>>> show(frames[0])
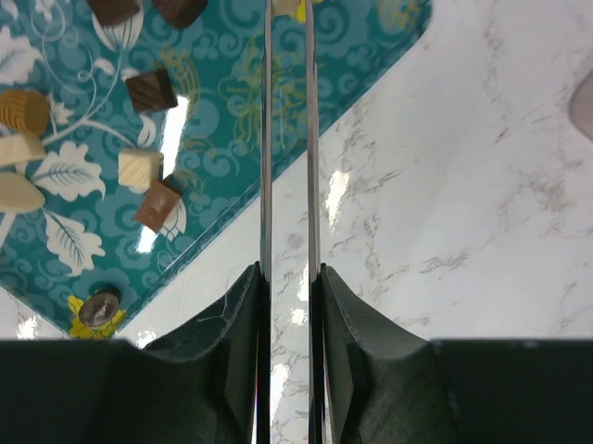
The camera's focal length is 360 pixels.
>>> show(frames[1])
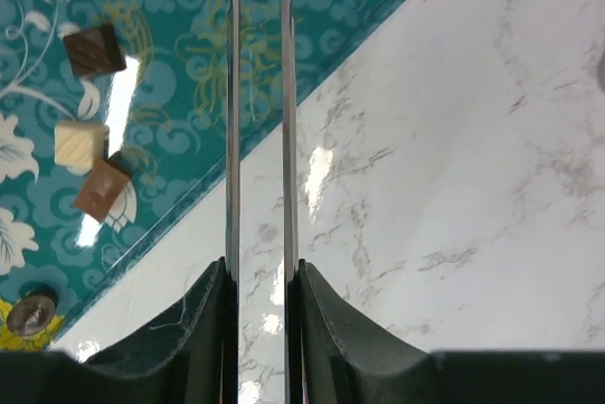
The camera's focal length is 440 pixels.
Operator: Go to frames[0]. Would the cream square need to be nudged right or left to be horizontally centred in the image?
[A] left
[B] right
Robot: B
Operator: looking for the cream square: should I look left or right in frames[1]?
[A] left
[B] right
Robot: A
